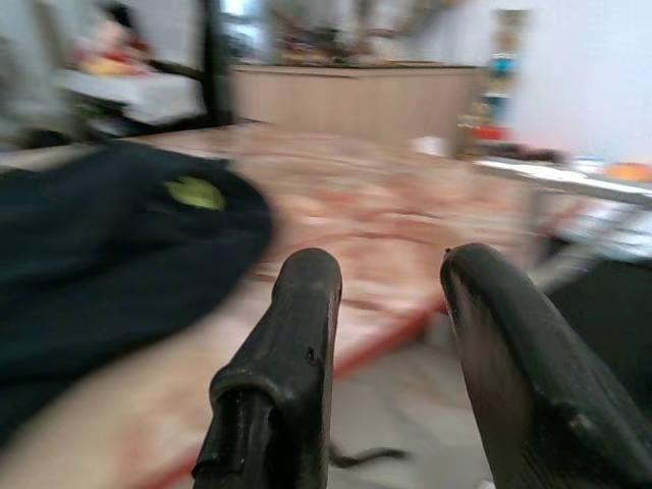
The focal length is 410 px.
From where this photo was taken, how far away is pixel (305, 342)?
~6.4 cm

Report the depth value at pixel (138, 319).
~26.3 cm

i need the depth for pixel (137, 348)
~27.3 cm

depth from camera for pixel (563, 176)
~37.5 cm

Would you say pixel (332, 264) lies more than 20 cm from where the camera is?
no

